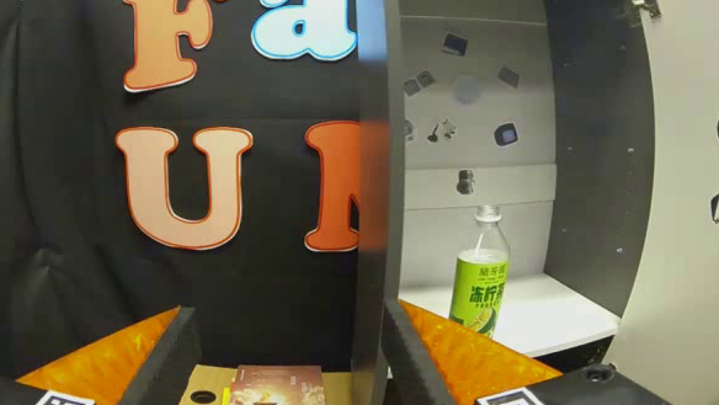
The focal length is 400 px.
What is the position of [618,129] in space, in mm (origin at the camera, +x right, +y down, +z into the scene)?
(408, -100, 508)

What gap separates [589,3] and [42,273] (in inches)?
53.18

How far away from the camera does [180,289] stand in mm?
879

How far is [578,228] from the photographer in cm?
62.5

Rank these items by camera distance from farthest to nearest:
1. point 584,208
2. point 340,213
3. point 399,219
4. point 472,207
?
point 340,213
point 472,207
point 584,208
point 399,219

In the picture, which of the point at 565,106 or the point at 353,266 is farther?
the point at 353,266

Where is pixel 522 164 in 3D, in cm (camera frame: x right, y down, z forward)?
(30.7, -6.8, 69.3)

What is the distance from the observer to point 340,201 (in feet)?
2.708

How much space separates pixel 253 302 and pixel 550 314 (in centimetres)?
64.0

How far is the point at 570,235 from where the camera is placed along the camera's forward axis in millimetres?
647

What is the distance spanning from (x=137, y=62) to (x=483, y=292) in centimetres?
87.9

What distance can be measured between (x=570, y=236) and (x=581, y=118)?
0.234 meters

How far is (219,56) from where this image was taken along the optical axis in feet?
2.553

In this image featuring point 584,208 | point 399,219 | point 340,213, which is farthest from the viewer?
point 340,213

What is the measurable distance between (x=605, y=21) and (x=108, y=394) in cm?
71.1

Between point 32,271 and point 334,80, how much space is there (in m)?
0.919

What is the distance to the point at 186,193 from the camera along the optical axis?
829mm

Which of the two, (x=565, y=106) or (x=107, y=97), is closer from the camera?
(x=565, y=106)

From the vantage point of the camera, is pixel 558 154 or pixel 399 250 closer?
pixel 399 250

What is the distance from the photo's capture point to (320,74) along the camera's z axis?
0.796m

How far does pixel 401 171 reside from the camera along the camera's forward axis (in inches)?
15.03

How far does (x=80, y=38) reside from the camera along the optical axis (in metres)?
0.718

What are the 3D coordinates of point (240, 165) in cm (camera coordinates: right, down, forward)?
(-25.7, -8.7, 82.2)
